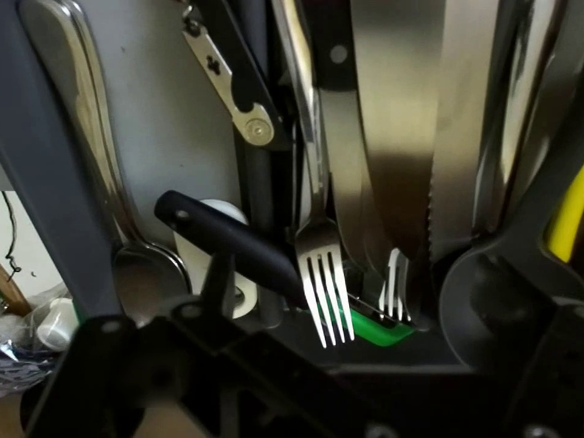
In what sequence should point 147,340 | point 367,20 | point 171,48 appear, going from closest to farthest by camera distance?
point 147,340 → point 367,20 → point 171,48

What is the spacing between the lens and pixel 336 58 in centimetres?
19.6

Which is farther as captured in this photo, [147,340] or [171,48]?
[171,48]

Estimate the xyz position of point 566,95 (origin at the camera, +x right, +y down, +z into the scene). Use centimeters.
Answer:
(12.9, -5.8, 21.8)

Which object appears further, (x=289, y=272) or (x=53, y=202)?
(x=289, y=272)

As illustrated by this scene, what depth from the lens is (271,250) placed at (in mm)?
264

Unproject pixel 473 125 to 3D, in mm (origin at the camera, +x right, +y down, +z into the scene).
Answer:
(87, -45, 219)

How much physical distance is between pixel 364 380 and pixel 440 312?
6.75 inches

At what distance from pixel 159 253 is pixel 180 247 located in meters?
0.014

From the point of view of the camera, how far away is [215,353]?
9.4 cm

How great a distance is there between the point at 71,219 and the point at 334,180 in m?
0.150

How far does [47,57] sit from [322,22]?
0.128 meters

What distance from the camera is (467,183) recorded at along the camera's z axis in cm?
23.9

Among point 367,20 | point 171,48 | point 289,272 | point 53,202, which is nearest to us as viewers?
point 367,20

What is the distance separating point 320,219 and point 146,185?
10.3 centimetres

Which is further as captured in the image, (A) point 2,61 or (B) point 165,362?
(A) point 2,61

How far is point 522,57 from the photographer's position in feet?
0.684

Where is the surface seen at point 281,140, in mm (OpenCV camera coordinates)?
(-5, -39, 220)

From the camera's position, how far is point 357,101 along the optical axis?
211 mm

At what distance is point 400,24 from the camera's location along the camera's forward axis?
0.186 metres

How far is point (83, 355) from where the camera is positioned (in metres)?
0.094

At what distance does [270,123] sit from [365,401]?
15.6 cm

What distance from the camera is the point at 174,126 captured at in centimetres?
23.3
